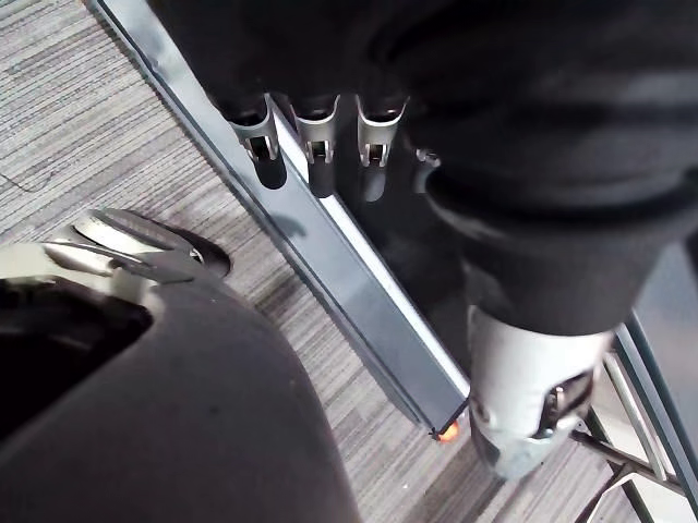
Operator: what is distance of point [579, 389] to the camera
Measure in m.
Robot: 0.082 m.
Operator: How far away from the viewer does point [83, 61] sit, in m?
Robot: 0.501 m.
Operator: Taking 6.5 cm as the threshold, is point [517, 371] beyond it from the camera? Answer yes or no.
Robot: Yes.
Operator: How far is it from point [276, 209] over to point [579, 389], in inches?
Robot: 17.5 in.
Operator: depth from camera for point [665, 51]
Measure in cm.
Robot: 4.0 cm.
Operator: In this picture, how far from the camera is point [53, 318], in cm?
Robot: 12.7 cm.
